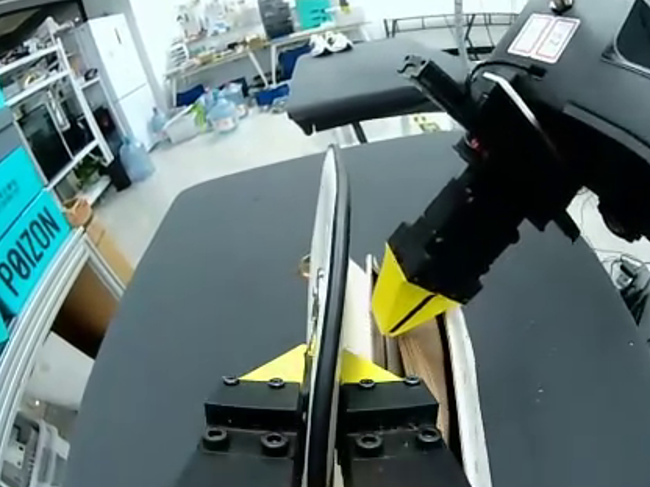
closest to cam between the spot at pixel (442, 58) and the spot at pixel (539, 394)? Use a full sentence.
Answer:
Weighing the spot at pixel (442, 58) against the spot at pixel (539, 394) for camera distance, the nearer is the spot at pixel (539, 394).
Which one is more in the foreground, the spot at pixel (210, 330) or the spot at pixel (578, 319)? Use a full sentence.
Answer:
Between the spot at pixel (210, 330) and the spot at pixel (578, 319), the one that comes first in depth is the spot at pixel (578, 319).
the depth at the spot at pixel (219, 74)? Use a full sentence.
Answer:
The spot at pixel (219, 74) has a depth from the camera of 3887 mm.
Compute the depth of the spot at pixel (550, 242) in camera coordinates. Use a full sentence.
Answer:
Along the camera's viewing axis, the spot at pixel (550, 242) is 370 mm out.
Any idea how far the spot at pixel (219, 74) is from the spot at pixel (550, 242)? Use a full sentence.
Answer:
Measured in 3D, the distance from the spot at pixel (219, 74) to the spot at pixel (550, 242) is 4533 mm.
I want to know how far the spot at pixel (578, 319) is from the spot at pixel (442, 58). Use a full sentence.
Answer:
The distance separating the spot at pixel (578, 319) and the spot at pixel (442, 58) is roughly 1213 mm.
